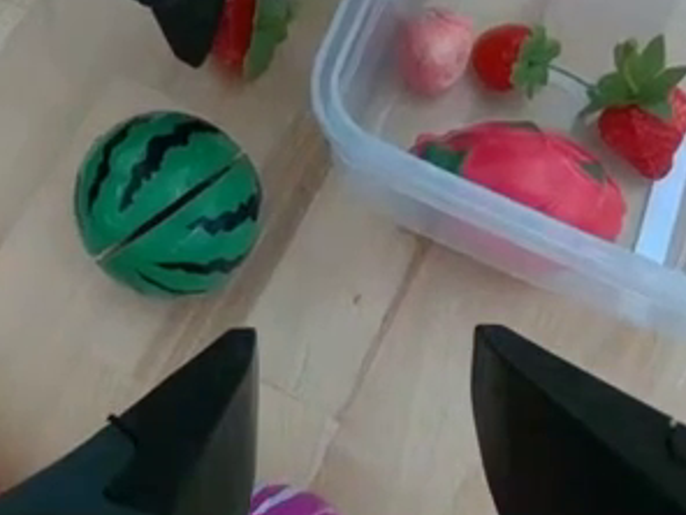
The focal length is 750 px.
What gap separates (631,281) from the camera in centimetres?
21.2

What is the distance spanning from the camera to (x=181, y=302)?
27.3 centimetres

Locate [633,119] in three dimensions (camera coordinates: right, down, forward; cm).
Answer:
(10.7, -5.1, 28.5)

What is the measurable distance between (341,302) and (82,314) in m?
0.095

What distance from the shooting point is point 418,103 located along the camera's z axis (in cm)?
30.1

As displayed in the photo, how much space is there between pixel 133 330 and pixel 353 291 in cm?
8.2

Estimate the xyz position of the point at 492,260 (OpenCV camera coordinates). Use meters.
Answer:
(0.055, 0.001, 0.283)

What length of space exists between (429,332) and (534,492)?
194 mm

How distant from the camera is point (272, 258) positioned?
0.280m

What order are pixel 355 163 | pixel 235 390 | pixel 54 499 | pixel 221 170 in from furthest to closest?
pixel 221 170 > pixel 355 163 > pixel 235 390 > pixel 54 499

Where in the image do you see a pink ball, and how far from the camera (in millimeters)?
(432, 47), 286 millimeters

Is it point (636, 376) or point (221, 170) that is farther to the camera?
point (636, 376)

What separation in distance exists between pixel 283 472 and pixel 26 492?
0.211 meters

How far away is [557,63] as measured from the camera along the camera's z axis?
1.023 ft

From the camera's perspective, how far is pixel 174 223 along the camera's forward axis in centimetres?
22.2

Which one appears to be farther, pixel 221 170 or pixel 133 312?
pixel 133 312

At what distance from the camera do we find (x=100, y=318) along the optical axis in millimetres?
268

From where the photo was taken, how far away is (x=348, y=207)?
0.288m
